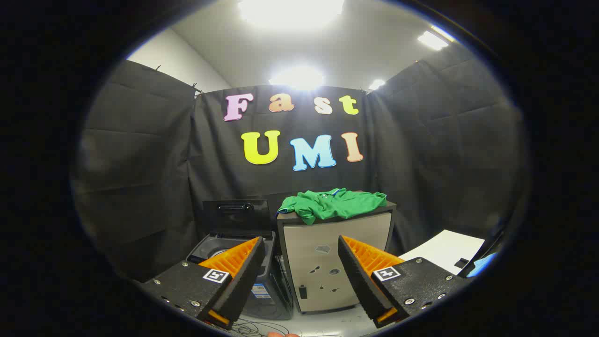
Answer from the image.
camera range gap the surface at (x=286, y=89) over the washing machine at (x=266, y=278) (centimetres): 86.8
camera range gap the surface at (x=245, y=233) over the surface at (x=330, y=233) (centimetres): 24.4
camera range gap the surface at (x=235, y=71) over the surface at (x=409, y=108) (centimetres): 82.2
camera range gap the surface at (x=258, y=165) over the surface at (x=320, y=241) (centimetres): 76.4
